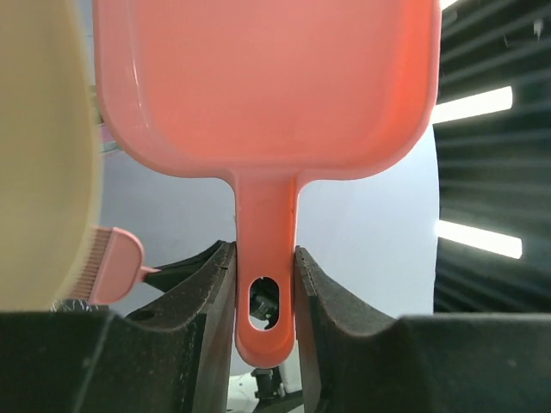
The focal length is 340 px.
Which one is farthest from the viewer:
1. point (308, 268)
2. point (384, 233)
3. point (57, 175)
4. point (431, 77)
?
point (384, 233)

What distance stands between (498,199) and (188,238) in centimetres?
217.0

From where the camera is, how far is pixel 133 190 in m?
0.870

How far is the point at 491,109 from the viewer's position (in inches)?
87.28

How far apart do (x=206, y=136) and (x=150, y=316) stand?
9.1 centimetres

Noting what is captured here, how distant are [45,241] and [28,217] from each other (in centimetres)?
1.9

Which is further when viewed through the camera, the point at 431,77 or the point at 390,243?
the point at 390,243

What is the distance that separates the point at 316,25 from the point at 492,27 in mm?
2731

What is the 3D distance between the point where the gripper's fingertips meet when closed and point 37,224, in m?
0.115

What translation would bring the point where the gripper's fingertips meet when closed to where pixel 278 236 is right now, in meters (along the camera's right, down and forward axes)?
(0.006, -0.007, -0.010)

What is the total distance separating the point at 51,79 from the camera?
186mm

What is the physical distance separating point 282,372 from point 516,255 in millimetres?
2102

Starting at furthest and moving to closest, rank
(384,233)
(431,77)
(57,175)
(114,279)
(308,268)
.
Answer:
(384,233), (114,279), (57,175), (431,77), (308,268)

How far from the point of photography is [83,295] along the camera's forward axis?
451 mm

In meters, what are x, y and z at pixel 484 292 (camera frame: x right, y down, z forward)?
(1.533, 0.590, 2.376)

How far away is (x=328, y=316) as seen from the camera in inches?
2.79

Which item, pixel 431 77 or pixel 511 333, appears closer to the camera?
pixel 511 333

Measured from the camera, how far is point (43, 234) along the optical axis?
162mm

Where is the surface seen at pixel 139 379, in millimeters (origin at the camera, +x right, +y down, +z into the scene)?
(-16, 22, 42)

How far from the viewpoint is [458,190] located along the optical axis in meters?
2.486

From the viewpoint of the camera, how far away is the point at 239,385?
700 millimetres

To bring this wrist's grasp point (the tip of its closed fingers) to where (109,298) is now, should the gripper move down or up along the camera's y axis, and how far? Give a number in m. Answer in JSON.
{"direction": "down", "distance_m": 0.103}

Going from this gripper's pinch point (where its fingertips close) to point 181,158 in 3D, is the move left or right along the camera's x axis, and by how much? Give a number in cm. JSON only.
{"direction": "left", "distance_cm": 3.5}

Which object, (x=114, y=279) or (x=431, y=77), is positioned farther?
(x=114, y=279)

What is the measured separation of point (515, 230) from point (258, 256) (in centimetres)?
254.4

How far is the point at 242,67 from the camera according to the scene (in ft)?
0.482

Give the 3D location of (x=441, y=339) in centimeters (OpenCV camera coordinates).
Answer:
(1.7, 1.3, 3.2)
